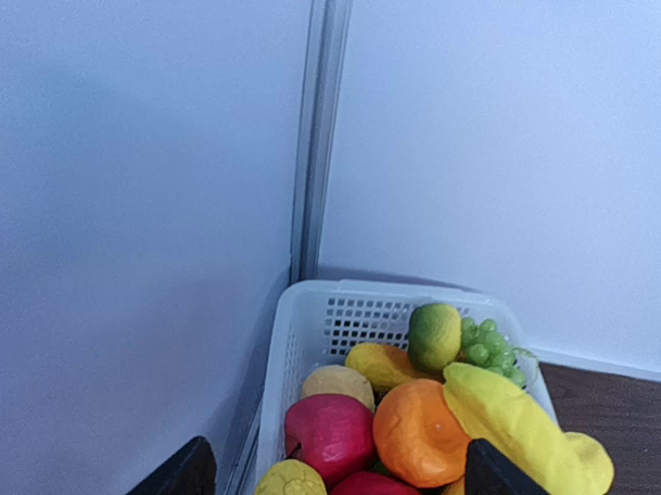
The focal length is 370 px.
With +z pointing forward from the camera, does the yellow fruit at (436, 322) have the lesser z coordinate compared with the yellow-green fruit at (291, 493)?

No

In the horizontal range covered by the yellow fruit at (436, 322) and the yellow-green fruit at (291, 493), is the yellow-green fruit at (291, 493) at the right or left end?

Left

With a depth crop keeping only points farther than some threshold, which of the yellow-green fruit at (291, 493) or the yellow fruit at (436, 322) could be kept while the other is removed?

The yellow fruit

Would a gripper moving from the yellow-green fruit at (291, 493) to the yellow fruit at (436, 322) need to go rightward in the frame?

Yes

